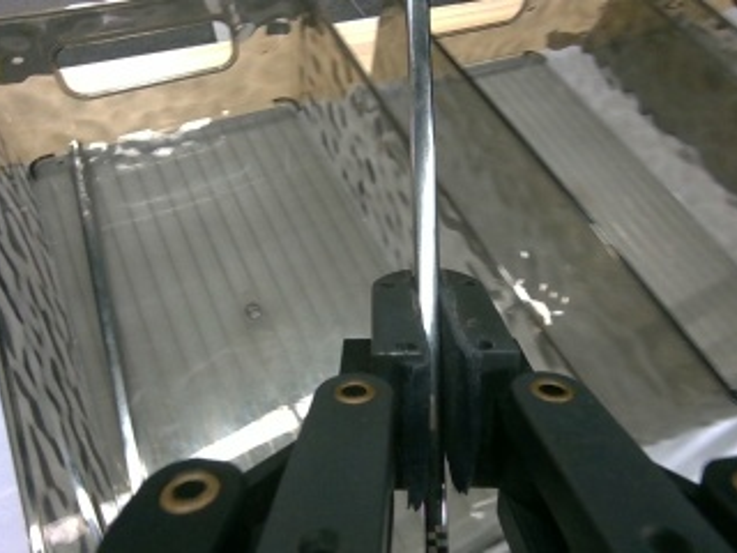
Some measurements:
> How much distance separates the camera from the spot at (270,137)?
29.1 centimeters
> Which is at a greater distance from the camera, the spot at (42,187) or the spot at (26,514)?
The spot at (42,187)
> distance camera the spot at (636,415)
20.3 centimeters
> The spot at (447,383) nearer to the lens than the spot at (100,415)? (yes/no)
Yes
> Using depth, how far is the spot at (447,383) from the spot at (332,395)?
2.4 centimeters
